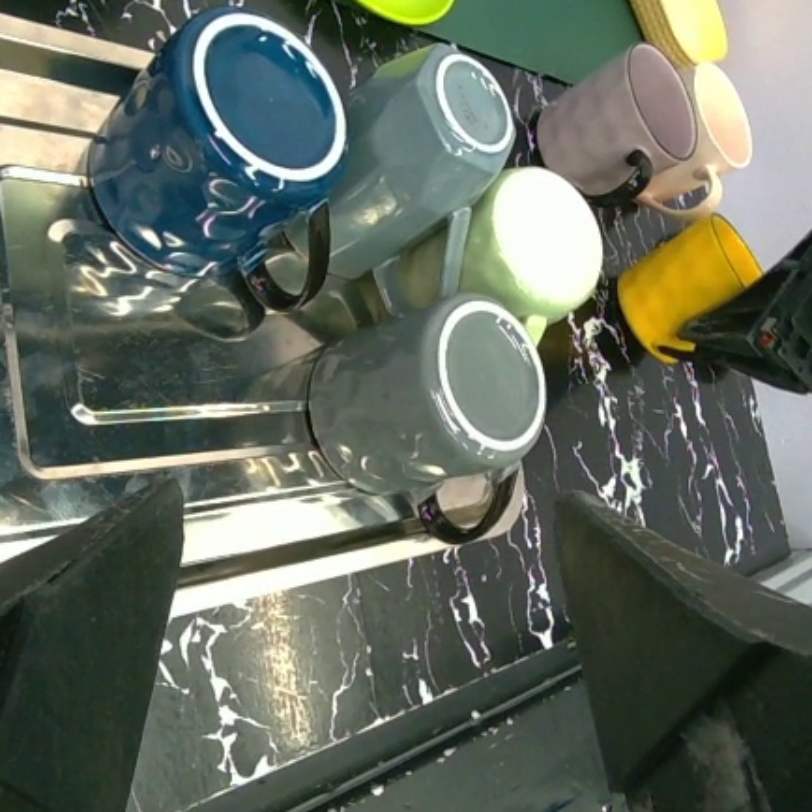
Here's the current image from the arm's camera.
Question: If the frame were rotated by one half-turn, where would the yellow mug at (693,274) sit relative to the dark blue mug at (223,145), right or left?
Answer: Left.

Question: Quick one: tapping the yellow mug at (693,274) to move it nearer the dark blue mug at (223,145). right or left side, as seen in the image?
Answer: Right.

